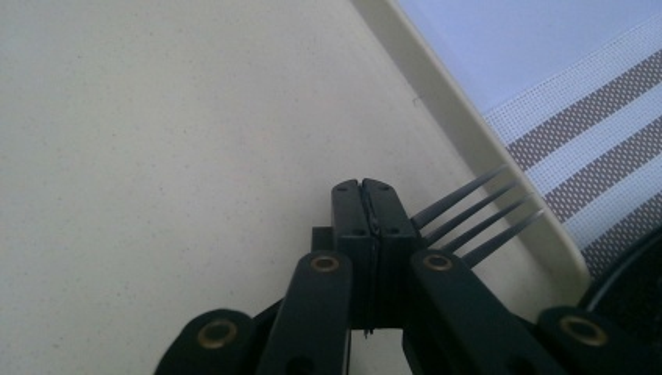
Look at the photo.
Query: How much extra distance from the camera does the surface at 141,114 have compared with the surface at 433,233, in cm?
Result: around 2.4 cm
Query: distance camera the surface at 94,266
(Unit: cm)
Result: around 10.7 cm
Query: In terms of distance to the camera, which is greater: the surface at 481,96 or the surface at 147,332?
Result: the surface at 481,96
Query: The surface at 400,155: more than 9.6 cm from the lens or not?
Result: yes
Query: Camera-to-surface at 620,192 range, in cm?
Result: around 13.1 cm
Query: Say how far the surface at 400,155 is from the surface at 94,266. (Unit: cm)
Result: around 10.9 cm
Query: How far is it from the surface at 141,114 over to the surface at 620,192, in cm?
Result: around 18.4 cm
